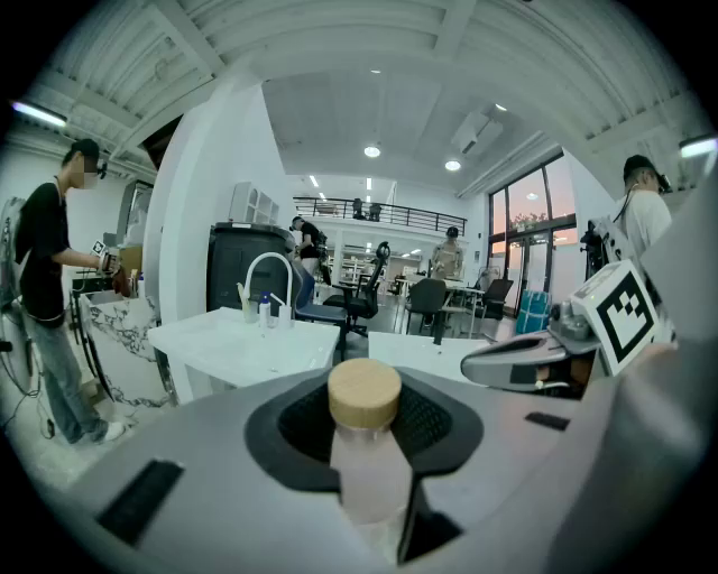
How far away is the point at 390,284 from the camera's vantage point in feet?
19.103

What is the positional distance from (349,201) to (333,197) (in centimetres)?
71.7

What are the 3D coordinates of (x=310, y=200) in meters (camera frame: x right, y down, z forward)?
(-1.805, -3.088, 5.553)

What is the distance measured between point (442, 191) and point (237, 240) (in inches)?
265.48

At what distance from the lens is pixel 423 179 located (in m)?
5.218

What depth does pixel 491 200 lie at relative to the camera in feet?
15.489

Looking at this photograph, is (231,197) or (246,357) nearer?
(246,357)

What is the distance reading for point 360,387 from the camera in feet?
0.251

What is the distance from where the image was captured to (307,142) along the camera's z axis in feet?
14.136

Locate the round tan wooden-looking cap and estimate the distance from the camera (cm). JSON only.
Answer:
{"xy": [365, 395], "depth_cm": 7.3}

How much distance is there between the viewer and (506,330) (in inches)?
107.75

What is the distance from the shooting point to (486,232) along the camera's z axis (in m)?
4.939

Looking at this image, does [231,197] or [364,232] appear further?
[364,232]

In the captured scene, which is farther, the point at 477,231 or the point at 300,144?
the point at 477,231

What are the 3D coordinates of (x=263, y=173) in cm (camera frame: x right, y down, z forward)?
(-157.1, -182.3, 220.6)

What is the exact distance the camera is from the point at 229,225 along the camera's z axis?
85.7 centimetres

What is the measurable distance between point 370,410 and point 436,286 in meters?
1.881

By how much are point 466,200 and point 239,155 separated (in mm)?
7048
